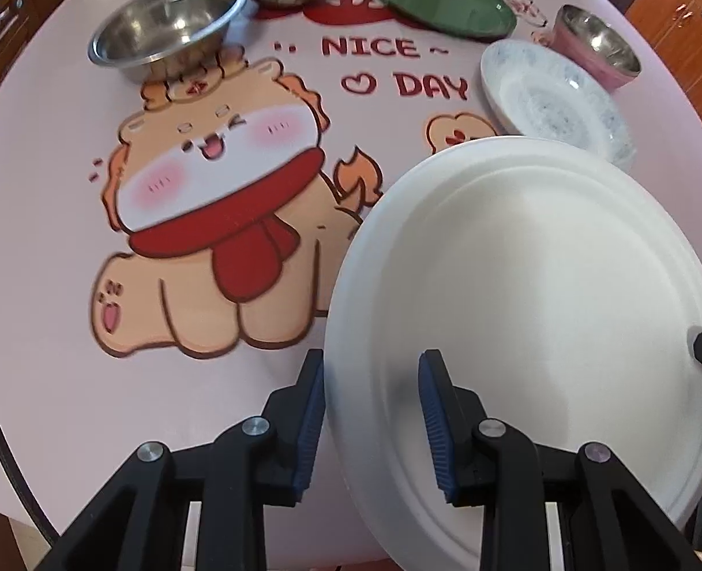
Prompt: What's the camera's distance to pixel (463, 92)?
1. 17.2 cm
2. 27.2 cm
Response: 2.

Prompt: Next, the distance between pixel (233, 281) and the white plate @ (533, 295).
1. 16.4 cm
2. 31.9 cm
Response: 1.

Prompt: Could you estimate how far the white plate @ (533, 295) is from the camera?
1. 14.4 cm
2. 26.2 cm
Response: 1.

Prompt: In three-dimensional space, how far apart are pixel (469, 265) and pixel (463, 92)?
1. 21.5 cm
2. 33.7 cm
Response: 1.

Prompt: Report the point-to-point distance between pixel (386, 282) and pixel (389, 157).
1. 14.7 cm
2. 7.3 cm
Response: 1.

